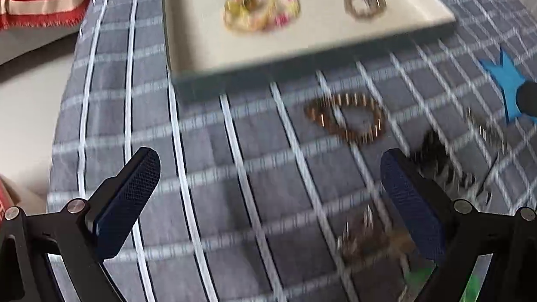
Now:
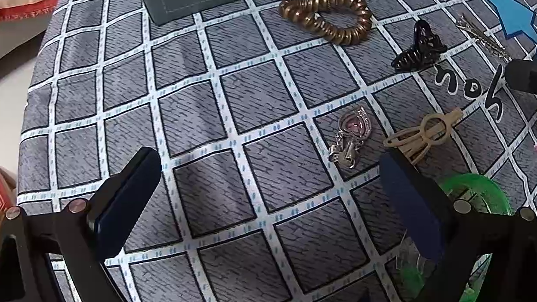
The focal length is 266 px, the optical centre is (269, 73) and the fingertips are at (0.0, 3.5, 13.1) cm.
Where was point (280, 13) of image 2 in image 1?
[304, 111]
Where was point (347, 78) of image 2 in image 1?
[357, 178]
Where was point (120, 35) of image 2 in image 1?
[146, 109]
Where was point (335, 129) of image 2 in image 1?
[343, 225]
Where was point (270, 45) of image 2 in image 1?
[292, 140]
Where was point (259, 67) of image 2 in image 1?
[282, 163]
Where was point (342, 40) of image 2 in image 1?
[358, 138]
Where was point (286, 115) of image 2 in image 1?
[303, 209]
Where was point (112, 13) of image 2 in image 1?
[137, 81]
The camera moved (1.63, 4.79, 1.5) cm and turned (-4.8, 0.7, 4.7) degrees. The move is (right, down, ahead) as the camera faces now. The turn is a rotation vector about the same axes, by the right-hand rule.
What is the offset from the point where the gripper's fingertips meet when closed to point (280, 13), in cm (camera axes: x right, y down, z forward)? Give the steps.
In image 1: (304, 111)
Lens distortion: small
With the camera's turn undone = (304, 111) rotated by (4.8, -0.7, -4.7) degrees = (302, 86)
Shift in y = 86 − 13 = 73 px
Pixels from centre = 86 − 73 = 13 px
Depth = (focal length × move down − pixels from centre × move ahead) ÷ shift = (266 × 4.79 − 13 × 1.5) ÷ 73 = (1274.14 − 19.5) ÷ 73 = 1254.64 ÷ 73 = 17.2 cm
Right of the camera = (x − centre x) × depth ÷ focal length = (280 − 269) × 17.2 ÷ 266 = 0.7 cm
Down from the camera = (y − centre y) × depth ÷ focal length = (13 − 73) × 17.2 ÷ 266 = -3.9 cm
Offset = (right, down, depth) − fingertips = (0.7, -3.9, 17.2) − (0.0, 3.5, 13.1) = (0.7, -7.4, 4.1) cm
Between the fingers? no
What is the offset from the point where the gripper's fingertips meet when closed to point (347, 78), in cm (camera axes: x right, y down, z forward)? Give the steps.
In image 1: (357, 178)
Lens distortion: too large to triangulate
Depth ≈ 15.2 cm
Right of the camera = (x − centre x) × depth ÷ focal length = (347 − 269) × 15.2 ÷ 266 = 4.5 cm
Down from the camera = (y − centre y) × depth ÷ focal length = (78 − 73) × 15.2 ÷ 266 = 0.3 cm
Offset = (right, down, depth) − fingertips = (4.5, 0.3, 15.2) − (0.0, 3.5, 13.1) = (4.5, -3.2, 2.1) cm
Between the fingers? no
